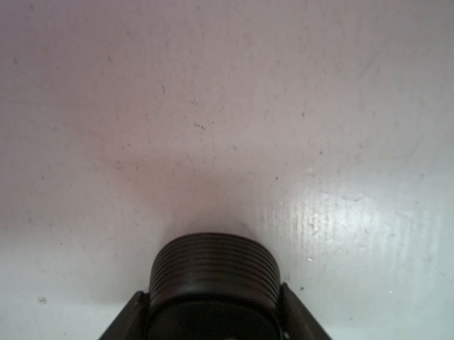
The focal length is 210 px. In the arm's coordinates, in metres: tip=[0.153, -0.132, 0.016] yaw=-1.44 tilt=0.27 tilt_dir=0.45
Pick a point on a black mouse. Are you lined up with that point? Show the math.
Black mouse: at (212, 292)
Where the gripper would land: (210, 302)
Error right in the image ≈ 0.002 m
Error up in the image ≈ 0.017 m
Image right, in the arm's axes = (cos(yaw), sin(yaw)) = (cos(-1.44), sin(-1.44)) = (0.130, -0.991)
Image up, in the arm's axes = (-sin(yaw), cos(yaw)) = (0.991, 0.130)
Move = error right × image right + error up × image up = 0.002 × (0.130, -0.991) + 0.017 × (0.991, 0.130) = (0.017, 0.000) m
Target = tip + move = (0.153, -0.132) + (0.017, 0.000) = (0.170, -0.132) m
Length of the move = √(0.017² + 0.000²) = 0.017 m
Lined up (within 0.02 m)? 0.017 < 0.02, so yes
